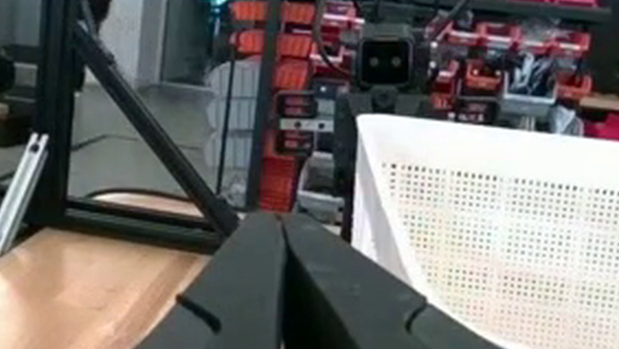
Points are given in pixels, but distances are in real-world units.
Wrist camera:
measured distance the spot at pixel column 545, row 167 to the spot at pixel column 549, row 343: 99 mm.
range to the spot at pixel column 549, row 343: 428 mm.
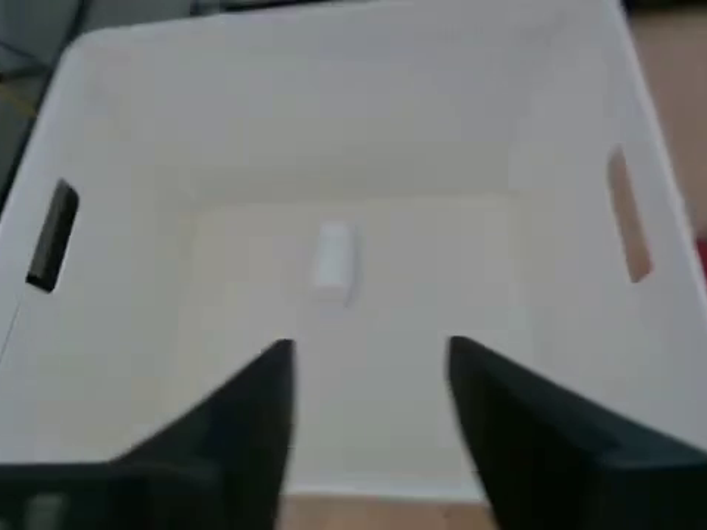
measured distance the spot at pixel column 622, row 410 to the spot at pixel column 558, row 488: 255 mm.
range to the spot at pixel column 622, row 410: 282 mm.
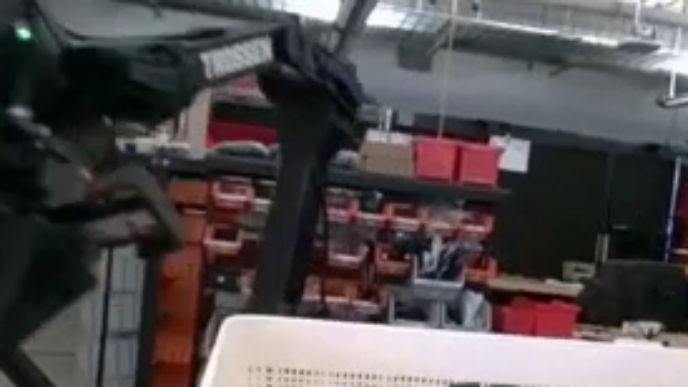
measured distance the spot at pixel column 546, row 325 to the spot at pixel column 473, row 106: 2692 mm.
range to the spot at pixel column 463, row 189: 2291 mm.
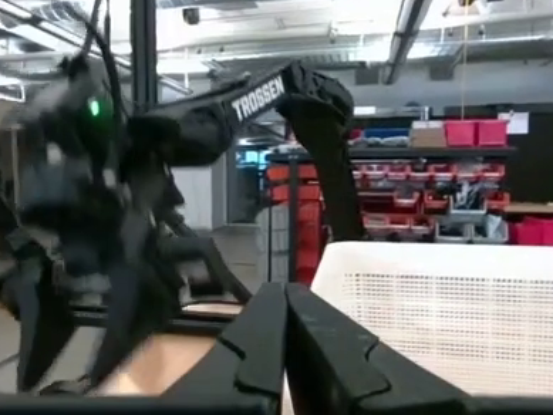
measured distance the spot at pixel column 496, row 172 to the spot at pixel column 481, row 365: 1917 mm.
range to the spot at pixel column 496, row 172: 2104 mm.
